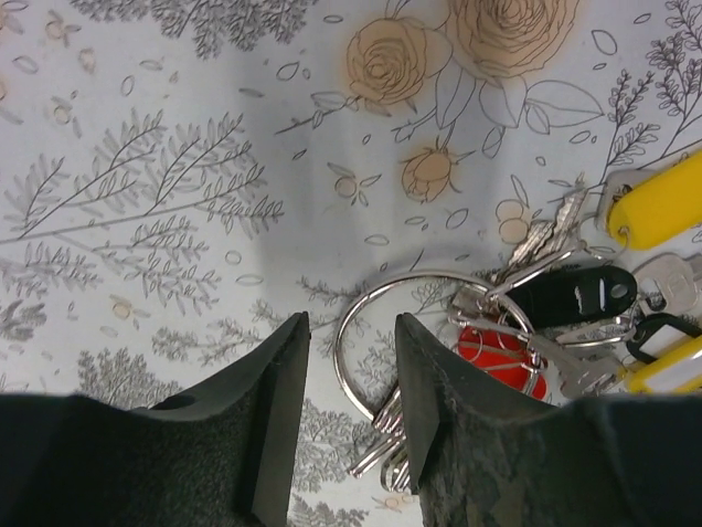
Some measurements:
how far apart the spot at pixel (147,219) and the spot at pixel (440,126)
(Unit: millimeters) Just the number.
120

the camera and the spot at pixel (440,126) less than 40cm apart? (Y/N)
Y

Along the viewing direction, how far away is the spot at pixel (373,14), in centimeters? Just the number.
13.8

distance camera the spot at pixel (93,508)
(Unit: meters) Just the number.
0.034

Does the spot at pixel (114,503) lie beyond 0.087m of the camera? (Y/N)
N

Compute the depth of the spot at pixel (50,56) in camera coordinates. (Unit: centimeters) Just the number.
15.5

